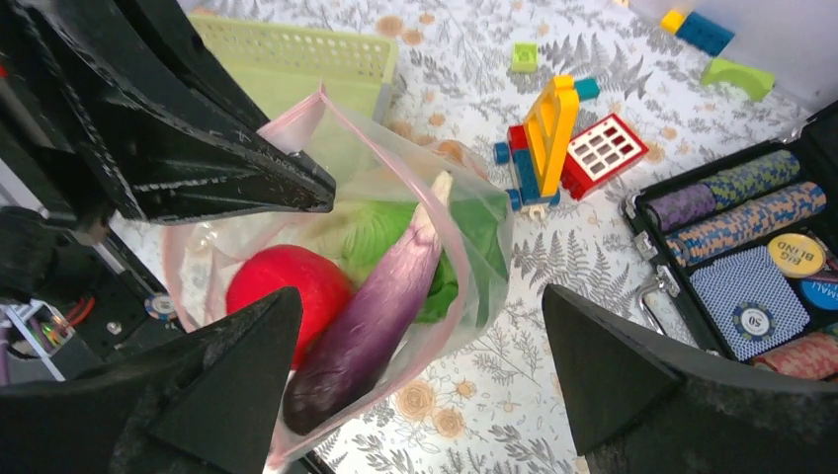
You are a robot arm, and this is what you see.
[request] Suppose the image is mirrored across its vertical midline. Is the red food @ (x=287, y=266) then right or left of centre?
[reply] right
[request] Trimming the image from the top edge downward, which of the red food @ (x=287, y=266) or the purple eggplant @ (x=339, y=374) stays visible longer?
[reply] the purple eggplant
